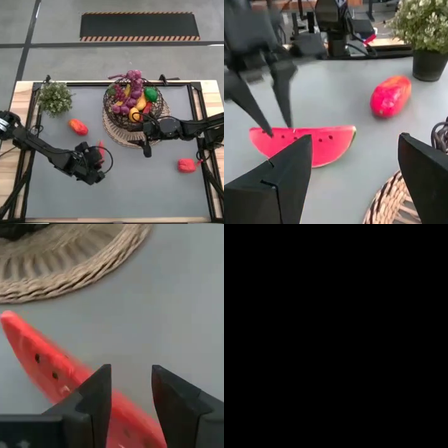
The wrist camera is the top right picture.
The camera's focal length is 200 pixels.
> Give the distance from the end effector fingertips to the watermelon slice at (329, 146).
17 cm
